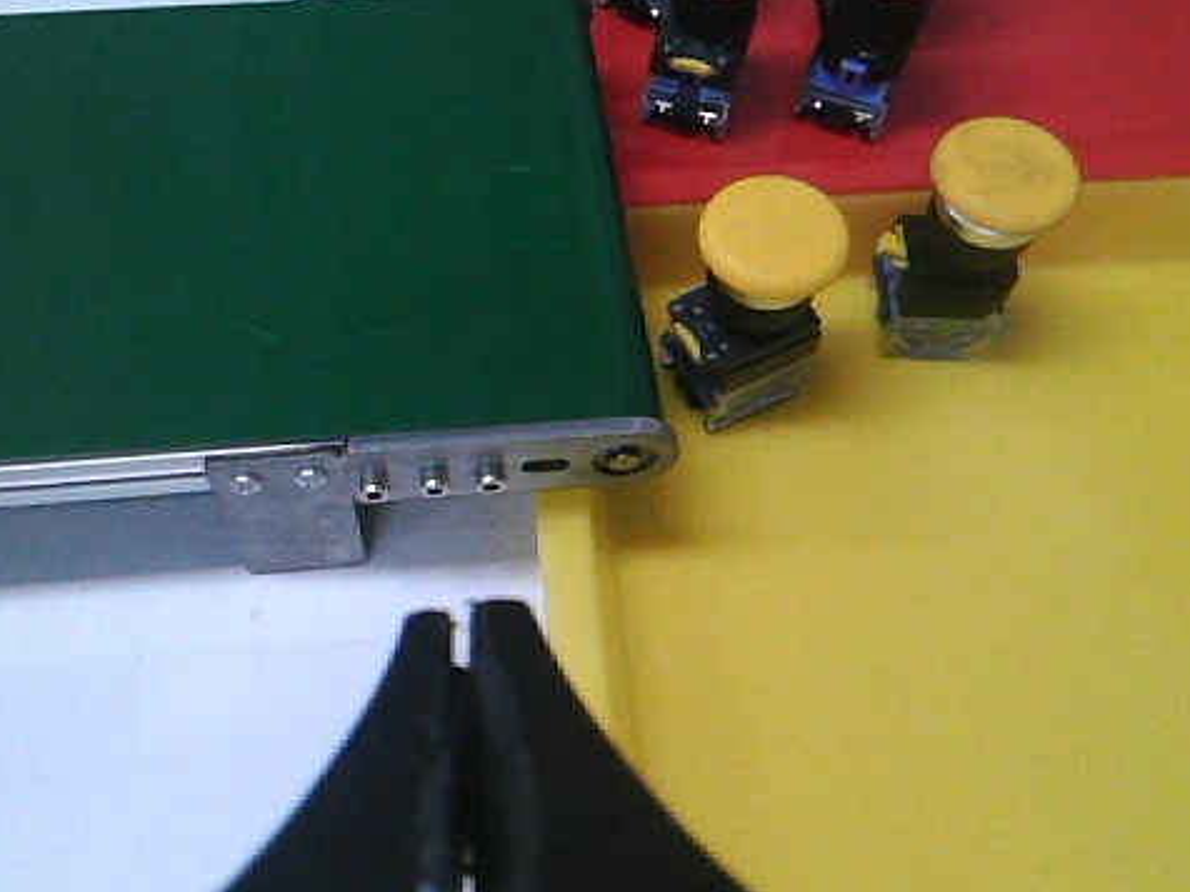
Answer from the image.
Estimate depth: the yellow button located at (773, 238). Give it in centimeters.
Approximately 31.0 cm
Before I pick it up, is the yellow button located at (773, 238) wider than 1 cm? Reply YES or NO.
YES
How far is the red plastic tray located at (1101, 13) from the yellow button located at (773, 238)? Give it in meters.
Approximately 0.238 m
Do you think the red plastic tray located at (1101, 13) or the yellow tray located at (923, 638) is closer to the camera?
The yellow tray
